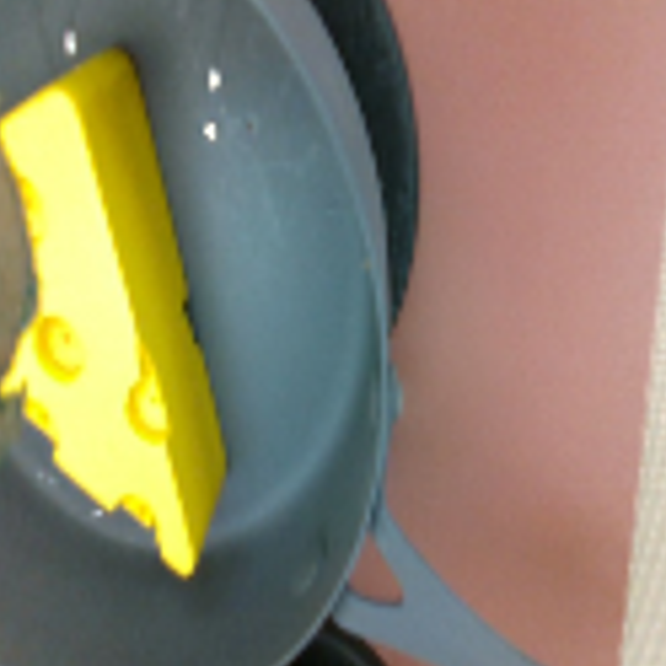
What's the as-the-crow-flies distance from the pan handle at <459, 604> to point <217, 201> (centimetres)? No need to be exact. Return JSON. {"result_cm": 13}
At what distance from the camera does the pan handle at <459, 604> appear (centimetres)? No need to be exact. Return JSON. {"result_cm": 23}
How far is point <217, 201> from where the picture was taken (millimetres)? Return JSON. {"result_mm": 205}
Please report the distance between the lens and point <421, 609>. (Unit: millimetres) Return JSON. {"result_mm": 234}
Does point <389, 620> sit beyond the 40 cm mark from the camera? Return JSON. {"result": false}
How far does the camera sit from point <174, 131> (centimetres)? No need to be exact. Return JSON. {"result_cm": 20}
